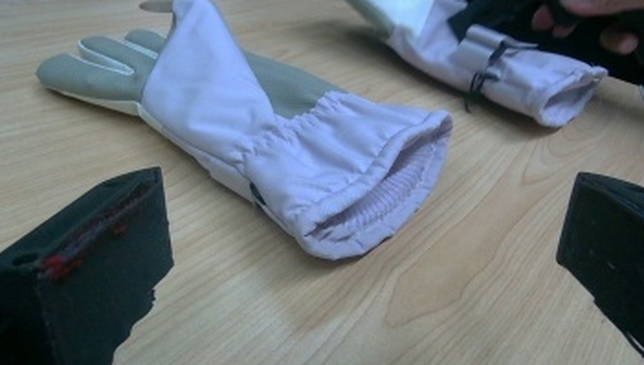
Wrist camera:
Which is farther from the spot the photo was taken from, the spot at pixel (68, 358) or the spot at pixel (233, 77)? The spot at pixel (233, 77) is farther.
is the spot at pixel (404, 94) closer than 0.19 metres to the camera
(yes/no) no
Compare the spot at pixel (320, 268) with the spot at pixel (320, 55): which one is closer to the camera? The spot at pixel (320, 268), by the look of it.
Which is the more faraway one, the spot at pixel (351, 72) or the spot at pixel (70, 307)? It's the spot at pixel (351, 72).
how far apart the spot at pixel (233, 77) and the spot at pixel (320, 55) I get 0.161 metres.
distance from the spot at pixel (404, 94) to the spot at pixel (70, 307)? Straight line: 0.272 metres.
